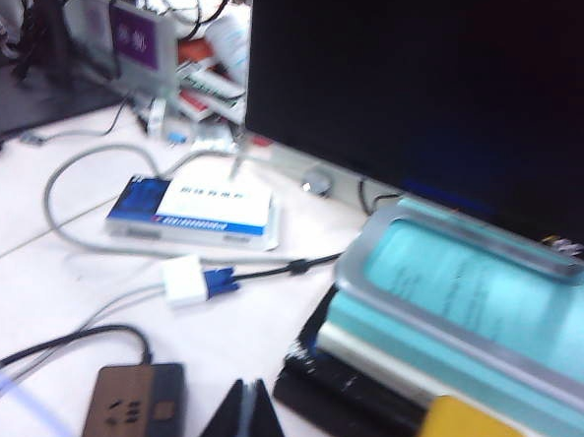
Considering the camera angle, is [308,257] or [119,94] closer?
[308,257]

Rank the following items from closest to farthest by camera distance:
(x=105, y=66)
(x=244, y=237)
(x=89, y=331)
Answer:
(x=89, y=331) → (x=244, y=237) → (x=105, y=66)

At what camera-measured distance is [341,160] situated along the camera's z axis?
37.2 centimetres

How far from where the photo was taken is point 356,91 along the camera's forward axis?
332 mm

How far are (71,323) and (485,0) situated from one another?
1.446 feet

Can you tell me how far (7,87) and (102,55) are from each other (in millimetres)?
171

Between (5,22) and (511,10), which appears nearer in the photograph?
(511,10)

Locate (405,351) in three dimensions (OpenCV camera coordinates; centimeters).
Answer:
(9.0, 10.6, 35.9)

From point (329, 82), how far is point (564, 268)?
0.929 ft

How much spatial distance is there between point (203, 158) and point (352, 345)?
42.6cm

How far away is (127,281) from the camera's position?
1.609ft

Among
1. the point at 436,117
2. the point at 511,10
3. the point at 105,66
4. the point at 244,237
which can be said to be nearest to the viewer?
the point at 511,10

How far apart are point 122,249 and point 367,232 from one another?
28.6 centimetres

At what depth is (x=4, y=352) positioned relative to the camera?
0.41 metres

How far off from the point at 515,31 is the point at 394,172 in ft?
0.41

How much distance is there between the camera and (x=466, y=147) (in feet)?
1.04

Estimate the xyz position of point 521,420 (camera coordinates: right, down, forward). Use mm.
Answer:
(169, 149, 333)

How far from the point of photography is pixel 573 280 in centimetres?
41.6

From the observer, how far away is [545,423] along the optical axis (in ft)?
1.07

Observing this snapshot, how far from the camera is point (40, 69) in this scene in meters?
0.81

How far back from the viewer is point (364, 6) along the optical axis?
11.75 inches

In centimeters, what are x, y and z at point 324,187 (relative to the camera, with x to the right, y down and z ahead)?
(4.8, -4.5, 65.3)

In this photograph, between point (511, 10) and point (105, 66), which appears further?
point (105, 66)
